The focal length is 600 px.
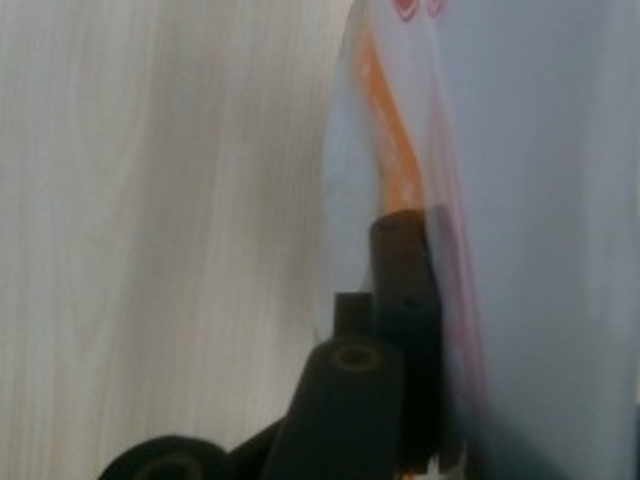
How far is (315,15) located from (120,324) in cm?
16.2

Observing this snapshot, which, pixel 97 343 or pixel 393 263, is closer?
pixel 393 263

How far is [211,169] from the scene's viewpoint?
268mm

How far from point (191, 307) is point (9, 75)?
12.5 cm

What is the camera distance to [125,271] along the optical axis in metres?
0.271

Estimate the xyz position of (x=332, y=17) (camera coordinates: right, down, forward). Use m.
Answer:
(0.006, -0.098, 0.262)

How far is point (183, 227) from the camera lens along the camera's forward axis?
27.0 cm

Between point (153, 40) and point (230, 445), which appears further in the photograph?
point (230, 445)

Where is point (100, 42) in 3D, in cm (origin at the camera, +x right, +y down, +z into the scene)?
(-9.3, -8.4, 25.9)

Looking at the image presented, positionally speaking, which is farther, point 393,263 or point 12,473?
point 12,473

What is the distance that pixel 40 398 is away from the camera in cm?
27.6

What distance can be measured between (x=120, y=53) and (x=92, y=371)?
5.50 inches

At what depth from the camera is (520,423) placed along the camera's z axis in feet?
0.213

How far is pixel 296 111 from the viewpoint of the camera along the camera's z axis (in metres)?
0.267

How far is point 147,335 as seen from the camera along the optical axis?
0.275 meters

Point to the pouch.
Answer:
[497,164]

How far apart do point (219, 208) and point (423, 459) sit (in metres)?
0.201

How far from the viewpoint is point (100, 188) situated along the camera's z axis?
0.874 ft
